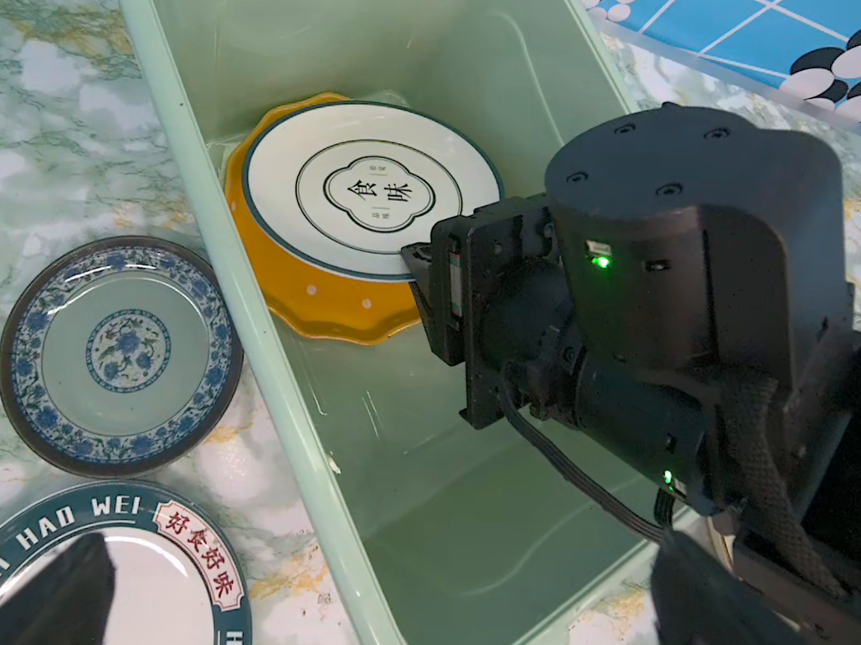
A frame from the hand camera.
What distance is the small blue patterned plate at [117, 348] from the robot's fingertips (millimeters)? Looks like 345 millimeters.
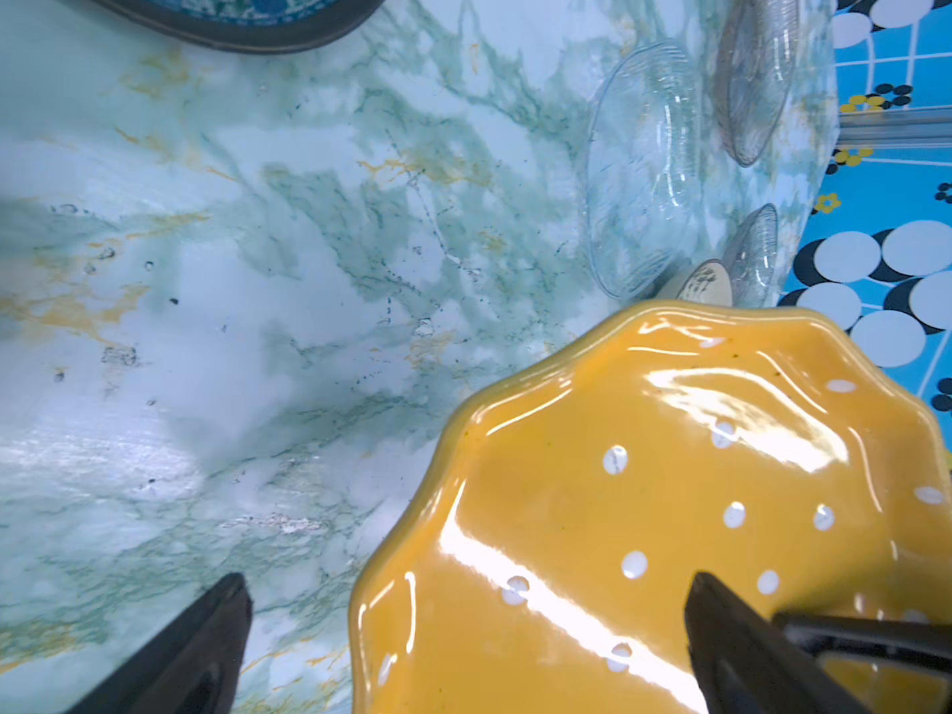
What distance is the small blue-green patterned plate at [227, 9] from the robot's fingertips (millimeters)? Looks like 168 millimeters.
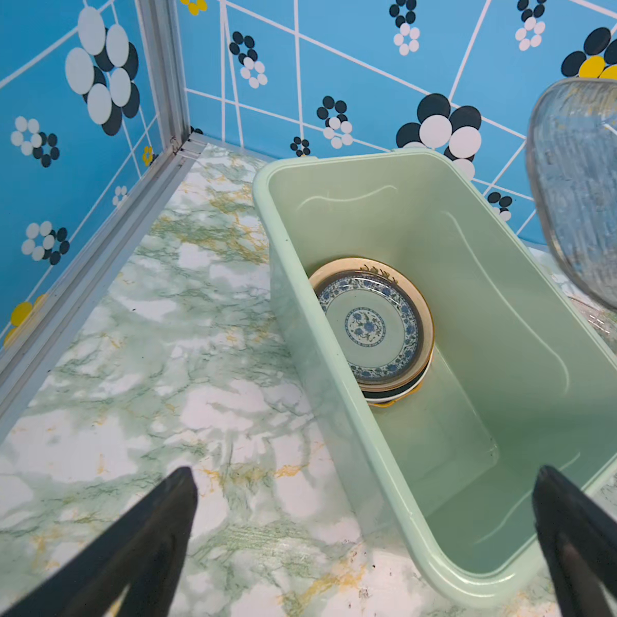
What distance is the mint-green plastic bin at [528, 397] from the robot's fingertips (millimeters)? Looks like 360 millimeters.
